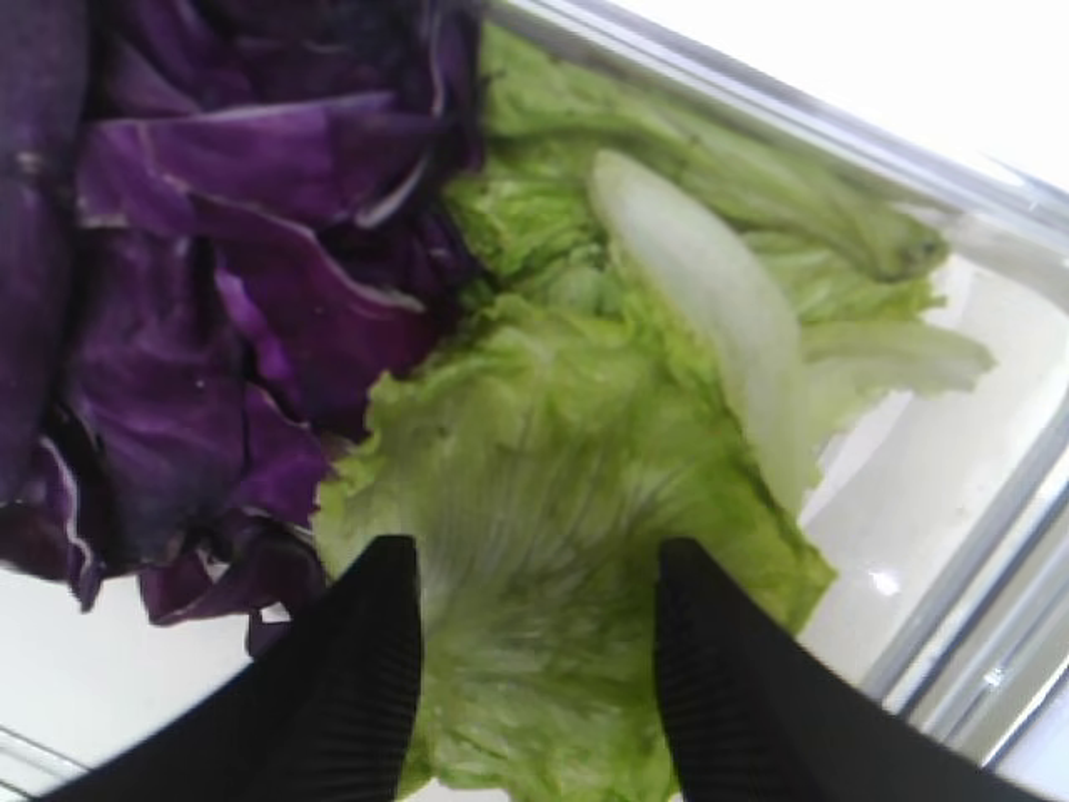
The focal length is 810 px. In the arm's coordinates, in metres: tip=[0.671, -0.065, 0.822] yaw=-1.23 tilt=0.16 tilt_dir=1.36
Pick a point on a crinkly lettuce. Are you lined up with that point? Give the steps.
Crinkly lettuce: at (570, 451)
Spot straight below the gripper: (547, 563)
Gap right in the image ~ 0.003 m
Gap up in the image ~ 0.020 m
Image right, in the arm's axes = (cos(yaw), sin(yaw)) = (cos(-1.23), sin(-1.23)) = (0.334, -0.942)
Image up, in the arm's axes = (-sin(yaw), cos(yaw)) = (0.942, 0.334)
Move = gap right * image right + gap up * image up = 0.003 * (0.334, -0.942) + 0.020 * (0.942, 0.334) = (0.020, 0.004) m
Target = tip + move = (0.671, -0.065) + (0.020, 0.004) = (0.691, -0.061) m
Length of the move = sqrt(0.020**2 + 0.004**2) = 0.02040 m
Lined up (within 0.02 m)? 0.02040 >= 0.02, so no
